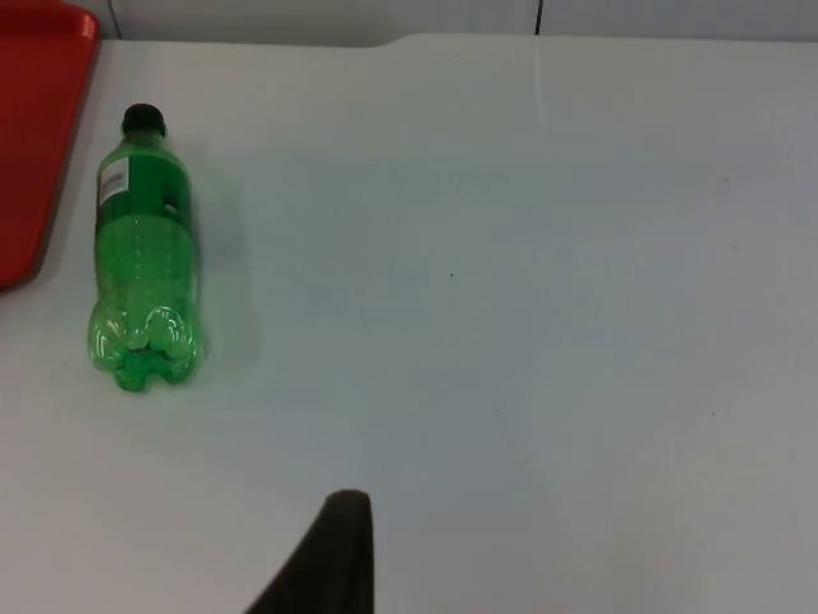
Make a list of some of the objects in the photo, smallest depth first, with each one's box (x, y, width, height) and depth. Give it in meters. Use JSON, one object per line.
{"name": "green plastic bottle", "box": [88, 104, 113, 287], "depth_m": 0.438}
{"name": "red plastic tray", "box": [0, 0, 100, 288], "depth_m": 0.701}

